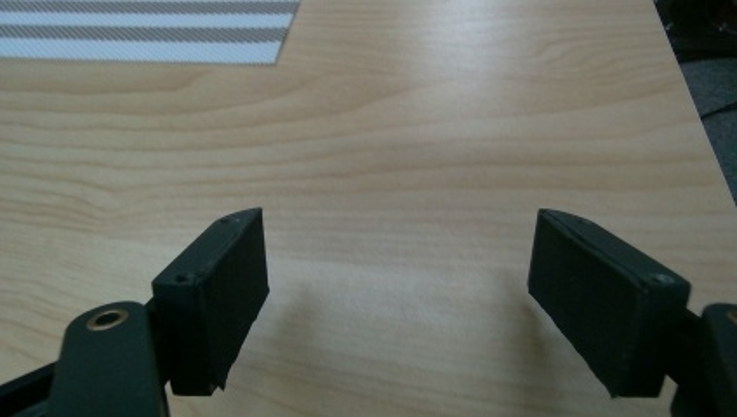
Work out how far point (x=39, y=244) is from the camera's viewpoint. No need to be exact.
Roughly 14 cm.
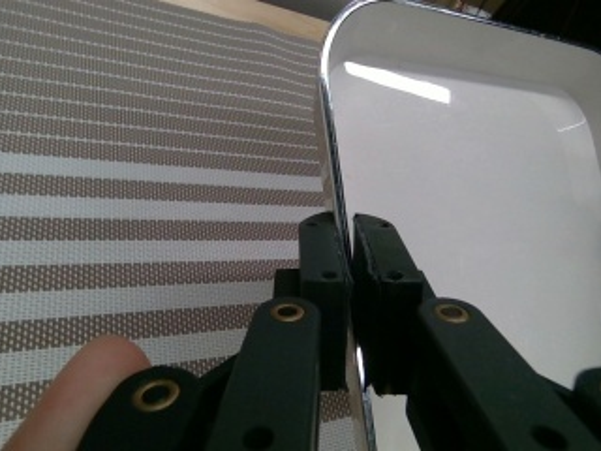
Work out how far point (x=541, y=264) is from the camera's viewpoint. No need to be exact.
Roughly 16 cm.
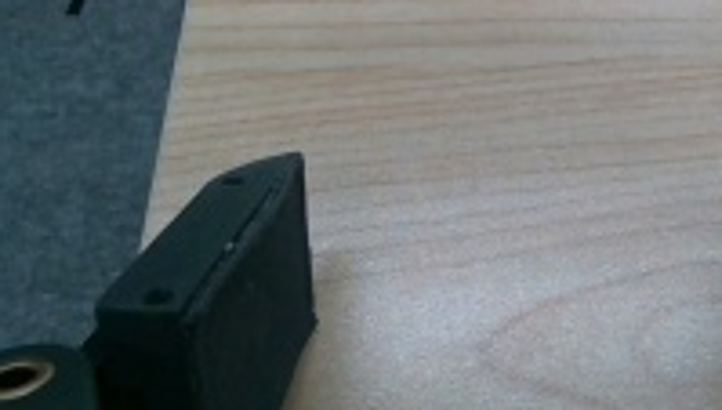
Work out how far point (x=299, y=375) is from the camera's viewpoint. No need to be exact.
Roughly 11 cm.
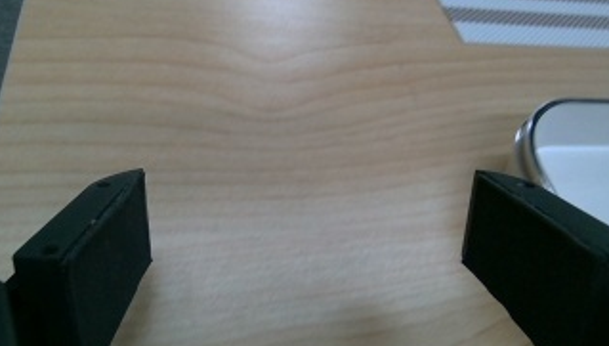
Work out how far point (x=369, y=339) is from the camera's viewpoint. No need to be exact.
Roughly 11 cm.
